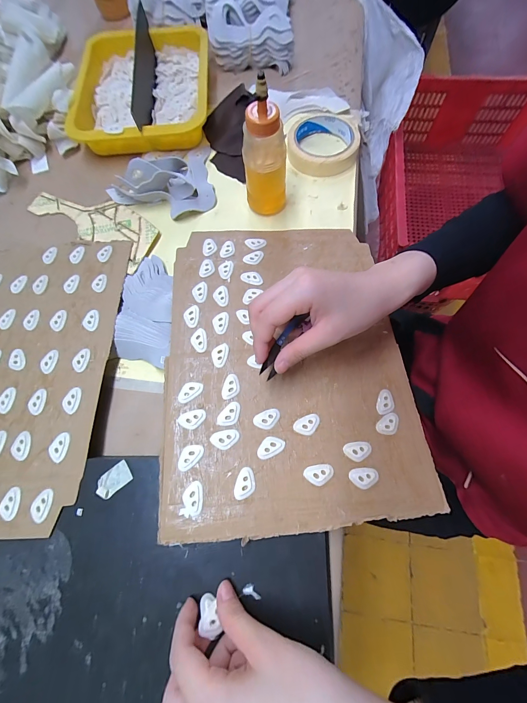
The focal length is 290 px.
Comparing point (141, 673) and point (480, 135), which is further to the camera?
point (480, 135)

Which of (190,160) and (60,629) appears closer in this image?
(60,629)

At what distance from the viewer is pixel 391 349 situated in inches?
12.12

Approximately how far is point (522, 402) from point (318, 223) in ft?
0.94

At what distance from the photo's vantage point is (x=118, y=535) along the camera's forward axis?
0.817 feet

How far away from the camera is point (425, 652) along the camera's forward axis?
774 mm

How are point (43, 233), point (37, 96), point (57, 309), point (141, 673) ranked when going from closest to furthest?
point (141, 673), point (57, 309), point (43, 233), point (37, 96)

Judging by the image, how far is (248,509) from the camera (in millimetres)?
241

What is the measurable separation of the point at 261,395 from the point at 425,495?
0.17 meters

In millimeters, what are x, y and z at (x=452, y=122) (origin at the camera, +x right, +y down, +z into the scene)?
(582, -707, 884)

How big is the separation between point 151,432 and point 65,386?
100mm

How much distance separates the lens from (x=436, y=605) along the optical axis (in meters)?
0.84

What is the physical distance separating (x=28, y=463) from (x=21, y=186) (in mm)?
398

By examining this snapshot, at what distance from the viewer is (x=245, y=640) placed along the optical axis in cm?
19.1

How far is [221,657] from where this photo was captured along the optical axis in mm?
204

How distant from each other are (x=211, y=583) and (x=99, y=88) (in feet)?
2.25

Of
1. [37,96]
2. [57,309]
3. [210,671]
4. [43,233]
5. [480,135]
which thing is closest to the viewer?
[210,671]

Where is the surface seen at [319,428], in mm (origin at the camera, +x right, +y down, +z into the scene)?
(53, 73, 271)

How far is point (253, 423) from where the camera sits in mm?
269

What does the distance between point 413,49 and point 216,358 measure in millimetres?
807

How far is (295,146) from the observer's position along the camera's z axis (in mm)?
392

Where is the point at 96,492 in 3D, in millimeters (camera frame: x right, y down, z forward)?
(-151, 127, 258)

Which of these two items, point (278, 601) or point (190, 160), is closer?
point (278, 601)
